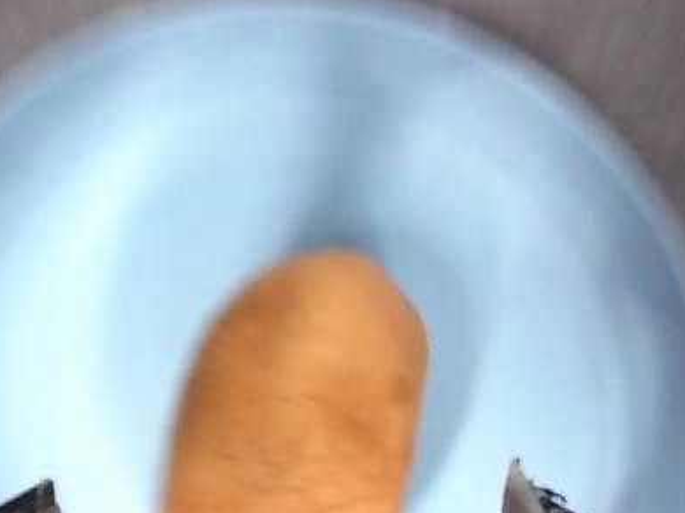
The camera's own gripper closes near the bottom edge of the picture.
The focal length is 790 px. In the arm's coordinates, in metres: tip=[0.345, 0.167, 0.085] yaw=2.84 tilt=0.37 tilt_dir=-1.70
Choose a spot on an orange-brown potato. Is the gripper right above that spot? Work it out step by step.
Orange-brown potato: at (294, 454)
Spot straight below the gripper: (290, 485)
Error right in the picture: about 0.001 m
Error up in the picture: about 0.007 m
Picture right, in the arm's axes = (cos(yaw), sin(yaw)) = (cos(2.84), sin(2.84)) = (-0.955, 0.297)
Picture up, in the arm's axes = (-sin(yaw), cos(yaw)) = (-0.297, -0.955)
Move = error right * picture right + error up * picture up = 0.001 * (-0.955, 0.297) + 0.007 * (-0.297, -0.955) = (-0.003, -0.006) m
Goal = tip + move = (0.345, 0.167) + (-0.003, -0.006) = (0.342, 0.161) m
Length of the move = sqrt((-0.003)^2 + (-0.006)^2) = 0.007 m
Lined up (within 0.02 m)? 0.007 < 0.02, so yes
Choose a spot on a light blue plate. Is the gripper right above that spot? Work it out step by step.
Light blue plate: at (62, 194)
Spot straight below the gripper: (290, 485)
Error right in the picture: about -0.058 m
Error up in the picture: about 0.063 m
Picture right, in the arm's axes = (cos(yaw), sin(yaw)) = (cos(2.84), sin(2.84)) = (-0.955, 0.297)
Picture up, in the arm's axes = (-sin(yaw), cos(yaw)) = (-0.297, -0.955)
Move = error right * picture right + error up * picture up = -0.058 * (-0.955, 0.297) + 0.063 * (-0.297, -0.955) = (0.037, -0.077) m
Goal = tip + move = (0.345, 0.167) + (0.037, -0.077) = (0.382, 0.090) m
Length of the move = sqrt(0.037^2 + (-0.077)^2) = 0.085 m
Lined up (within 0.02 m)? 0.085 >= 0.02, so no
